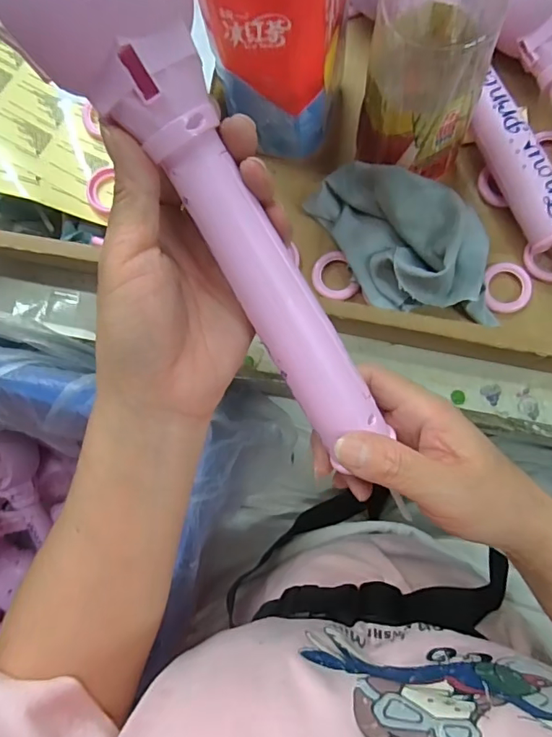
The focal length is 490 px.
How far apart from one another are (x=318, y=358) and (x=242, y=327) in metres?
0.040

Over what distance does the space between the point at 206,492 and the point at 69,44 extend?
26.9 centimetres

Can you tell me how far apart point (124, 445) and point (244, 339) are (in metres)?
0.075

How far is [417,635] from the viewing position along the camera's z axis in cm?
30.6

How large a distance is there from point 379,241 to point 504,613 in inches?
12.08

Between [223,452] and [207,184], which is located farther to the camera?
[223,452]

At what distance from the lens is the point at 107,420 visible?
22.5 cm

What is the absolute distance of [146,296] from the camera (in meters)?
0.200

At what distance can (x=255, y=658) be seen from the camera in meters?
0.251

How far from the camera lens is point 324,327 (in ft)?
0.757

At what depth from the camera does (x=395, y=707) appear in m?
0.215

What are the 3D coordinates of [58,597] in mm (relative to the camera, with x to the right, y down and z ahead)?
(-111, 117, 250)

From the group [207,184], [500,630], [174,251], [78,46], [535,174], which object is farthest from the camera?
[500,630]

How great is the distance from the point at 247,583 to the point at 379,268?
0.303 m

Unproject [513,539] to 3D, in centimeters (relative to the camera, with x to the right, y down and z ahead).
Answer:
(11.7, 8.5, 24.2)

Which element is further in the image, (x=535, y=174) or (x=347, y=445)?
(x=535, y=174)

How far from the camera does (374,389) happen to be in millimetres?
264

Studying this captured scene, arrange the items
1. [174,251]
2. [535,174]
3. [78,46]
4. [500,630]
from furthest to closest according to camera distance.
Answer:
[500,630] > [535,174] > [174,251] > [78,46]

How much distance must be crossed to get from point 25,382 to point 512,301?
36.2 centimetres

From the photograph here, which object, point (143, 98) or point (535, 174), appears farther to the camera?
point (535, 174)

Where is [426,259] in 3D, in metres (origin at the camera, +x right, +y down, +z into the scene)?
(0.104, -0.076, 0.339)

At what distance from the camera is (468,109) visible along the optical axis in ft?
0.985

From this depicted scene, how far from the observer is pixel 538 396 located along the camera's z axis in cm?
35.8
